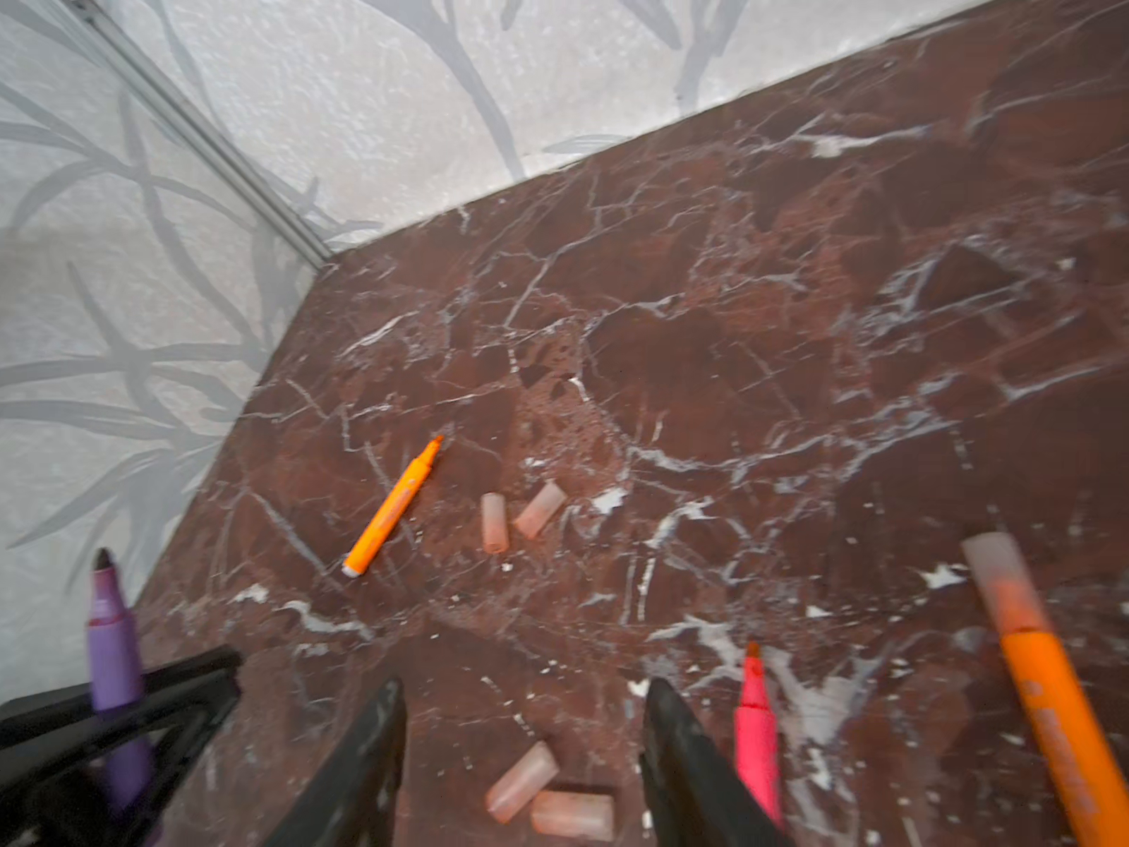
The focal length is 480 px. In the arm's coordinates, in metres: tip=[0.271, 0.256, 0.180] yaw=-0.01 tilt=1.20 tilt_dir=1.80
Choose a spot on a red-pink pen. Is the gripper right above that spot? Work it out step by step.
Red-pink pen: pixel (758, 732)
Going straight down, the gripper lands at: (712, 765)
Error right in the image ≈ 0.024 m
Error up in the image ≈ 0.008 m
Image right, in the arm's axes = (cos(yaw), sin(yaw)) = (cos(-0.01), sin(-0.01)) = (1.000, -0.010)
Image up, in the arm's axes = (-sin(yaw), cos(yaw)) = (0.010, 1.000)
Move = error right · image right + error up · image up = 0.024 · (1.000, -0.010) + 0.008 · (0.010, 1.000) = (0.024, 0.008) m
New position = tip + move = (0.271, 0.256) + (0.024, 0.008) = (0.295, 0.264) m
Length of the move = √(0.024² + 0.008²) = 0.025 m
Lined up (within 0.02 m)? 0.025 ≥ 0.02, so no
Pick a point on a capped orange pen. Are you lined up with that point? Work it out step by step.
Capped orange pen: pixel (1044, 682)
Going straight down, the gripper lands at: (712, 765)
Error right in the image ≈ 0.120 m
Error up in the image ≈ 0.016 m
Image right, in the arm's axes = (cos(yaw), sin(yaw)) = (cos(-0.01), sin(-0.01)) = (1.000, -0.010)
Image up, in the arm's axes = (-sin(yaw), cos(yaw)) = (0.010, 1.000)
Move = error right · image right + error up · image up = 0.120 · (1.000, -0.010) + 0.016 · (0.010, 1.000) = (0.120, 0.015) m
New position = tip + move = (0.271, 0.256) + (0.120, 0.015) = (0.391, 0.271) m
Length of the move = √(0.120² + 0.015²) = 0.121 m
Lined up (within 0.02 m)? 0.121 ≥ 0.02, so no
